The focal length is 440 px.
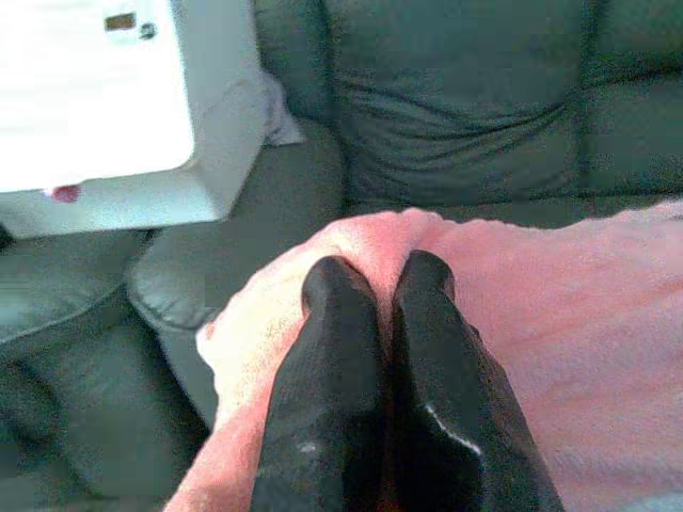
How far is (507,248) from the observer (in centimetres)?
12.6

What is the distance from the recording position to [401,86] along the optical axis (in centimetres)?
84.7

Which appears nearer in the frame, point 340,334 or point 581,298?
point 340,334

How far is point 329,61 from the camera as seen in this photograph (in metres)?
0.912

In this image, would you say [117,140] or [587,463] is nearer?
[587,463]

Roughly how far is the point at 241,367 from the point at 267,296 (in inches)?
0.89

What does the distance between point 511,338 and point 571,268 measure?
3.9cm

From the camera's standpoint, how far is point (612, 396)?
0.292ft

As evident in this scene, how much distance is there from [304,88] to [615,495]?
0.956 meters

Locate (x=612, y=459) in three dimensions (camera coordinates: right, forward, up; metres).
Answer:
(0.049, 0.078, -0.037)

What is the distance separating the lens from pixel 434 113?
0.853m

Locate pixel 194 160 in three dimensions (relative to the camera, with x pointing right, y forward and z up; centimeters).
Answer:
(-15.0, 43.1, 9.5)

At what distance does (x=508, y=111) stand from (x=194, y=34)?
2.106ft

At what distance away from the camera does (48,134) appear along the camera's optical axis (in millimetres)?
409

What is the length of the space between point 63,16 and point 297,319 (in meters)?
0.414

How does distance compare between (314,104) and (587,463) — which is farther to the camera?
(314,104)

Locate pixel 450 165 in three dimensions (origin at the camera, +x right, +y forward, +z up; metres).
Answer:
(0.216, 0.880, 0.183)

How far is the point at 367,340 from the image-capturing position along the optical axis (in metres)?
0.066

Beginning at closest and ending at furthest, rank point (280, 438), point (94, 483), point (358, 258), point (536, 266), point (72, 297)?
1. point (280, 438)
2. point (358, 258)
3. point (536, 266)
4. point (72, 297)
5. point (94, 483)

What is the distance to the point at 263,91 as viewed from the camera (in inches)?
30.01

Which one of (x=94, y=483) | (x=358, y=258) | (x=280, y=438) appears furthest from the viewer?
(x=94, y=483)

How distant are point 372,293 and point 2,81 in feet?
1.547

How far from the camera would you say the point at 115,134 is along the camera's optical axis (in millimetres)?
407
